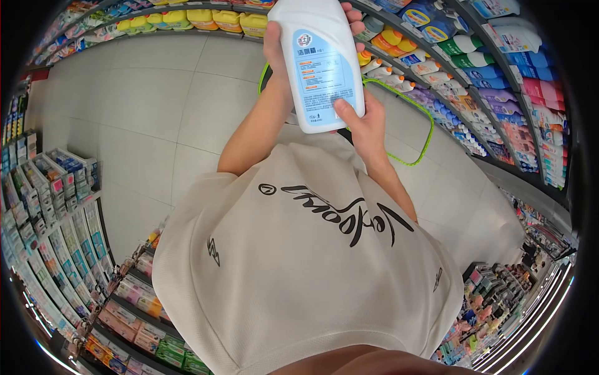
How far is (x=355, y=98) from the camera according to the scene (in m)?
0.222

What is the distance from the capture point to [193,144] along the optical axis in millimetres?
1394

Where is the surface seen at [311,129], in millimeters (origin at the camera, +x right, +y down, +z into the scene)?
(27, -86, 254)

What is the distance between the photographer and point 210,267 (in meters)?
0.158

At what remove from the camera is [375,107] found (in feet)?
0.771

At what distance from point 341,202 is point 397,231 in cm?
8.9

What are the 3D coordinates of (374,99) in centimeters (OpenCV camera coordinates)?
(11.8, -13.1, 23.2)

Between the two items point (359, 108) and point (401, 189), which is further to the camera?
point (401, 189)

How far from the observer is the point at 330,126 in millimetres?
249

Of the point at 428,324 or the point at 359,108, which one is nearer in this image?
the point at 428,324

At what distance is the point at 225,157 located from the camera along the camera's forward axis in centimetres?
34.8

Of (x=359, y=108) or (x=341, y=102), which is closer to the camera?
(x=341, y=102)

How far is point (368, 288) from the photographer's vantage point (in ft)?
0.492

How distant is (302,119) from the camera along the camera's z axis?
0.807 feet

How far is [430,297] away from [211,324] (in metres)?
0.233

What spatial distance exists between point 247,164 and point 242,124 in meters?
0.077

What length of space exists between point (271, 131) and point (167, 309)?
304 mm

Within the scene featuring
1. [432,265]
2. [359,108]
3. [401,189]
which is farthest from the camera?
[401,189]

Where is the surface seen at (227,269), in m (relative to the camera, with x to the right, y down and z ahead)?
(-0.059, 0.071, 0.159)

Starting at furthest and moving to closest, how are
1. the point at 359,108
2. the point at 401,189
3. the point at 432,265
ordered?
the point at 401,189 → the point at 359,108 → the point at 432,265

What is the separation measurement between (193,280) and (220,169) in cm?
25.4

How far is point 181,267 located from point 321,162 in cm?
27.3

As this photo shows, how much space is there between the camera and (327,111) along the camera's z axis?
232mm
